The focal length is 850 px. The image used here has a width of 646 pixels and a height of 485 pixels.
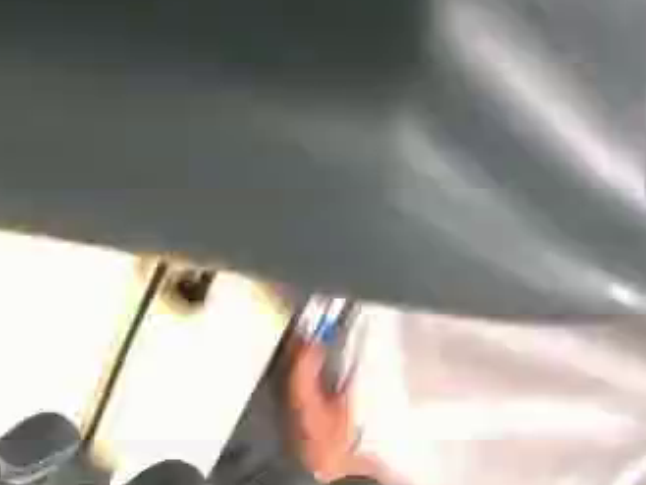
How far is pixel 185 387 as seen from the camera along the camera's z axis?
1.717 feet

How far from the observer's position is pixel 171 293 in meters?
0.488

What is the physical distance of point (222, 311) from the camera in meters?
0.539

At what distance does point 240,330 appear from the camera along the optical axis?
0.561 meters

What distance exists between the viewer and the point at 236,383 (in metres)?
0.570

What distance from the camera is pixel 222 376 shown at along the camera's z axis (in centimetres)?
55.6

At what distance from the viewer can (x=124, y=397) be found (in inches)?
18.78
